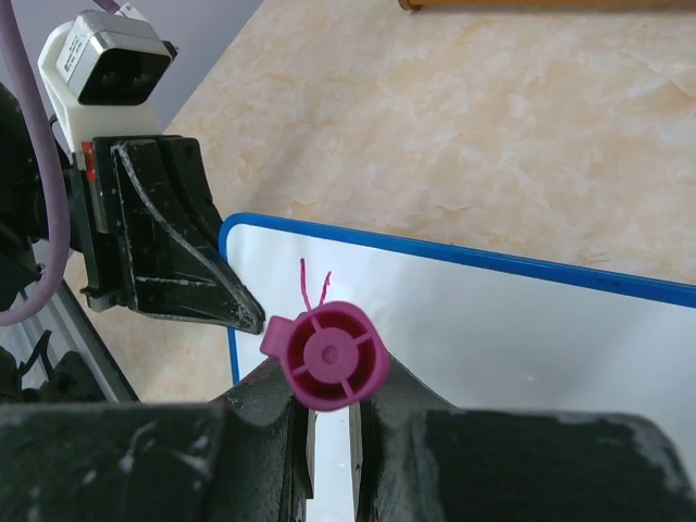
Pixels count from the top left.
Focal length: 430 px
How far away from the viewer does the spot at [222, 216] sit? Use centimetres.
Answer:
47.1
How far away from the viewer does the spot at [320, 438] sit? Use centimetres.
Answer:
24.9
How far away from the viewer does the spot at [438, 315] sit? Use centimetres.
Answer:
17.6
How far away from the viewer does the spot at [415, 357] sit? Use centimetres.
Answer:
19.0
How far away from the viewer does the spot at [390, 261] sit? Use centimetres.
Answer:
17.7
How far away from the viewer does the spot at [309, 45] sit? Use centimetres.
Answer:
52.4
